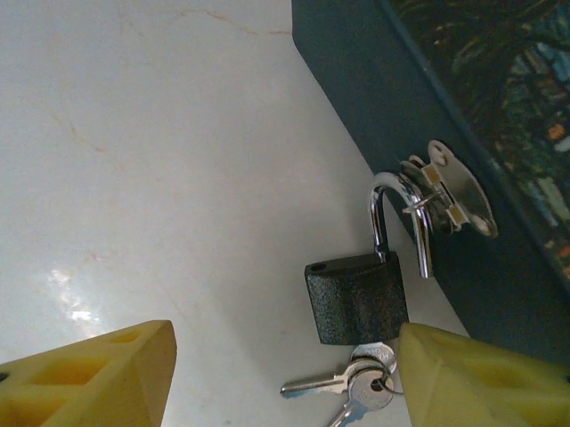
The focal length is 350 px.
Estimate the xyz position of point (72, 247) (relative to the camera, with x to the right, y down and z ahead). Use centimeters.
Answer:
(-8.3, 1.4, 13.7)

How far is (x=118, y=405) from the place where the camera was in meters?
0.064

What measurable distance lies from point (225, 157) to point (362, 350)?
0.294ft

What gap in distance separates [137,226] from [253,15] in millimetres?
96

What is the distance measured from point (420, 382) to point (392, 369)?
0.176ft

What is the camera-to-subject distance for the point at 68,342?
135mm

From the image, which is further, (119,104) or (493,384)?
(119,104)

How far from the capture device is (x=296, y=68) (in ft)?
0.452

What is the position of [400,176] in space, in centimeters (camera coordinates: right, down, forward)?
(3.3, -1.0, 9.7)

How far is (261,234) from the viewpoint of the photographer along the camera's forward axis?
13.4cm

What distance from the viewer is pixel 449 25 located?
2.43 inches

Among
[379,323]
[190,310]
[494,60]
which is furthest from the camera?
[190,310]

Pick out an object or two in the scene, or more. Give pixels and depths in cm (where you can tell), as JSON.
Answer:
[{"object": "dark tin", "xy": [374, 80]}, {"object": "tiny padlock", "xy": [356, 298], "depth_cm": 11.3}, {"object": "small silvery key", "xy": [313, 384], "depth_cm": 13.0}, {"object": "pale table", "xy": [160, 178], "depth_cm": 13.7}]

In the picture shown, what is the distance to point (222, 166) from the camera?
0.137 metres

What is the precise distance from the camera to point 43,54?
0.142m

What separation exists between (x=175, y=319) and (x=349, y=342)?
0.066 m

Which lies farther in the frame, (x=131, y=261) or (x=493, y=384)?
(x=131, y=261)

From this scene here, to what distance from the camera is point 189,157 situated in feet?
0.450
